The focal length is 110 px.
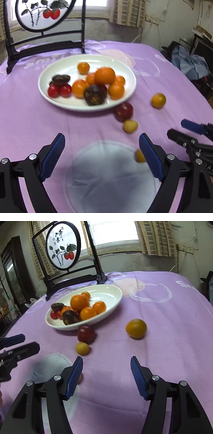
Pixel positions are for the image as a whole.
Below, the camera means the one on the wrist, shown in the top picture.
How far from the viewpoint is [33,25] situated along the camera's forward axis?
0.278 m

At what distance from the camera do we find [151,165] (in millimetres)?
77

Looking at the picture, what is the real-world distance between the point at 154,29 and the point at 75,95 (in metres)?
1.259

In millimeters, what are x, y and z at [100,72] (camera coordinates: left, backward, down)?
(12, -208, -68)

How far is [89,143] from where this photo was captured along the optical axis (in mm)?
183

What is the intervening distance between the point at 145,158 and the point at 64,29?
111.9 centimetres

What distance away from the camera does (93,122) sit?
0.702 feet

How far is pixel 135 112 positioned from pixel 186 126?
0.121m

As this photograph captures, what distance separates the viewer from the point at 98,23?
81.9 cm

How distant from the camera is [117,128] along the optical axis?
0.210 metres

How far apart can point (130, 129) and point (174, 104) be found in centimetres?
17.8

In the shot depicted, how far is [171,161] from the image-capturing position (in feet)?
0.216

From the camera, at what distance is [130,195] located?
12.8cm

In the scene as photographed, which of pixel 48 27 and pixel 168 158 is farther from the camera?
pixel 48 27

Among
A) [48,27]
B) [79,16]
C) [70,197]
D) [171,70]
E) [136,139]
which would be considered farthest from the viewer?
[79,16]

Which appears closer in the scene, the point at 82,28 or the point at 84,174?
the point at 84,174

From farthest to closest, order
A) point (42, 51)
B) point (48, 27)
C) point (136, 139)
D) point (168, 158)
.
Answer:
point (42, 51), point (48, 27), point (136, 139), point (168, 158)

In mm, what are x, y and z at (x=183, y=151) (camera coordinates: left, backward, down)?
(-174, -184, 99)

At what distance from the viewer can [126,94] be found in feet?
0.787

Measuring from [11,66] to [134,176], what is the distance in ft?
1.877

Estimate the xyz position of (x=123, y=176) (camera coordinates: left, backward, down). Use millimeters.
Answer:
(-30, -150, 115)

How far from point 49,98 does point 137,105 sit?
205mm

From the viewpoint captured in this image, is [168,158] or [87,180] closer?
[168,158]
